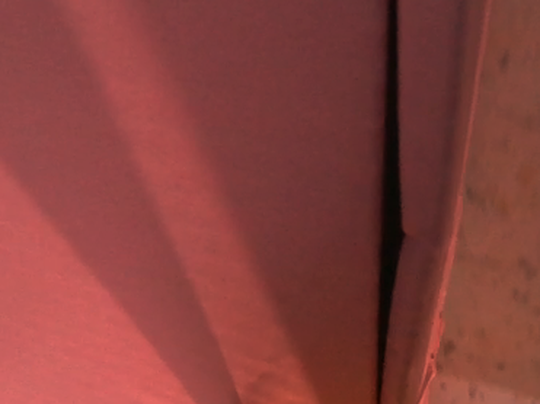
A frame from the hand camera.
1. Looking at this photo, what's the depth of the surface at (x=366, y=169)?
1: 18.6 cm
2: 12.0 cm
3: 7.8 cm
3
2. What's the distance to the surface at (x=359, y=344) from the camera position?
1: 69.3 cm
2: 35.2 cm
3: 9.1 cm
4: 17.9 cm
3
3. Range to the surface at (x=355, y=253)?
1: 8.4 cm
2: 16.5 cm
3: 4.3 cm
1
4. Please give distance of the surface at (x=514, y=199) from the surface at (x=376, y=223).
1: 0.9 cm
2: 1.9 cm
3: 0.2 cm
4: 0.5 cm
2
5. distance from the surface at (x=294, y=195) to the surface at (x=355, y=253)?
1.3 cm
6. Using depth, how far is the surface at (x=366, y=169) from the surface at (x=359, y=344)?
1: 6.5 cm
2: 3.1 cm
2
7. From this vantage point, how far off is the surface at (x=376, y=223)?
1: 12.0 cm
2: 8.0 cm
2
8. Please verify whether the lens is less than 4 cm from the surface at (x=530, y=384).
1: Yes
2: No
2
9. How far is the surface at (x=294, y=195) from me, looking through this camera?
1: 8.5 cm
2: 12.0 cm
1
